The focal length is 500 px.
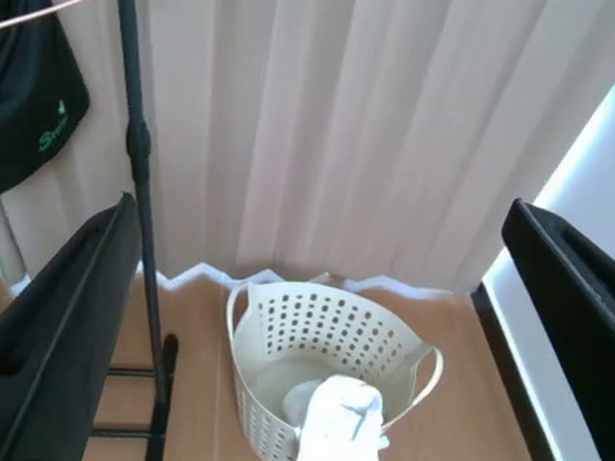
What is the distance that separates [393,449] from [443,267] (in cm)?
64.2

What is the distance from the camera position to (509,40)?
108.6 centimetres

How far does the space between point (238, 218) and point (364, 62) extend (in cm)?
58.5

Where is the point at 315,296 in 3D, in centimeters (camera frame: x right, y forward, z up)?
(1.9, 128.7, -17.3)

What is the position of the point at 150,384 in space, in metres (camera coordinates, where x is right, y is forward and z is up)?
(-0.430, 1.323, -0.422)

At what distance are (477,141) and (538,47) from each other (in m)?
0.28

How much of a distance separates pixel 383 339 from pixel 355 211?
15.58 inches

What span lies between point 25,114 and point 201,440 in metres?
0.88

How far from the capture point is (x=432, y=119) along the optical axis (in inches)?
49.35

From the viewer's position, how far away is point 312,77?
1.14m

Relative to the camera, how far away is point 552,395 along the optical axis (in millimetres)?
1349

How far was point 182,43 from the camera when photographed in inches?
41.44

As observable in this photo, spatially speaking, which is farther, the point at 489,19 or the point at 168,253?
the point at 168,253

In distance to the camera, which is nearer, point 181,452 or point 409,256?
point 181,452

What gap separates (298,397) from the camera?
1.37m

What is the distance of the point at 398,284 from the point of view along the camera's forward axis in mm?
1779

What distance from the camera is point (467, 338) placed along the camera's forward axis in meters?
1.67

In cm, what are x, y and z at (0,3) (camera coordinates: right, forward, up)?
(-45.3, 70.9, 33.5)

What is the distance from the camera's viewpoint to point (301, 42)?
1068 millimetres

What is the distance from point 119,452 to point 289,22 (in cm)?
107.6
